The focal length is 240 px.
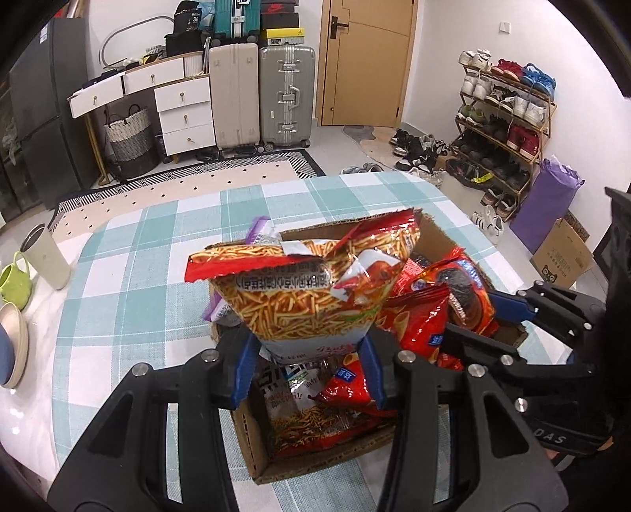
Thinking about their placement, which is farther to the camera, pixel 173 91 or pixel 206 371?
pixel 173 91

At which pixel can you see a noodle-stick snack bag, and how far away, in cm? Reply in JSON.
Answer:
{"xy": [304, 292], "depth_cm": 7.7}

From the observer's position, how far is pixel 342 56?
211.6 cm

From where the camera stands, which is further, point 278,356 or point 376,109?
point 376,109

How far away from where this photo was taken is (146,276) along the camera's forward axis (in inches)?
13.81

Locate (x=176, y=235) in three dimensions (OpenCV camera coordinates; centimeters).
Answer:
(-25.8, -2.1, 42.4)

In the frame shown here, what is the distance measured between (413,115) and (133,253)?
10.811ft

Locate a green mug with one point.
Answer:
[14, 282]

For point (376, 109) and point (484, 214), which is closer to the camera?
point (484, 214)

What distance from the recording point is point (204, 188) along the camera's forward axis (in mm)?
1646

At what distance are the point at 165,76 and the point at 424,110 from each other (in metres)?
2.80

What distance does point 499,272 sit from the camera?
1.296 ft

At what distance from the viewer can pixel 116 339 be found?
0.26 metres

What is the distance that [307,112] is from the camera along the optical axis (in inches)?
77.61

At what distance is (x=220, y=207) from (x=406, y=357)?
1.605 feet

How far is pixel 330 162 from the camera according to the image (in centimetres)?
204.1

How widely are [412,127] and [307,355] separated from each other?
11.037ft

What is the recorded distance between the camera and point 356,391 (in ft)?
0.46

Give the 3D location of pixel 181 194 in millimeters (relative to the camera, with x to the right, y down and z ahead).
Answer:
(-936, -381, 1584)
